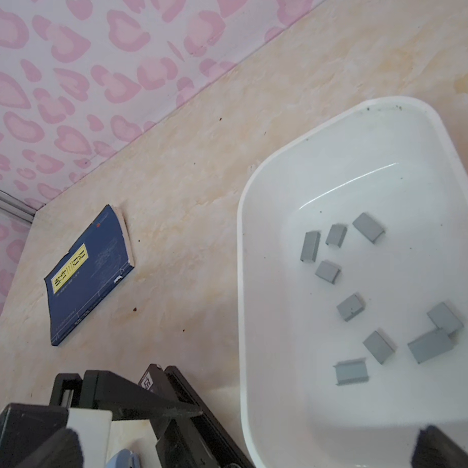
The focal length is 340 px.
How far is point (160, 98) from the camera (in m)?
0.627
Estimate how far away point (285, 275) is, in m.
0.312
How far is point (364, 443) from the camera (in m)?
0.230
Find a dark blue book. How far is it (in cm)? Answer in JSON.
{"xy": [97, 262], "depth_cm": 53.2}
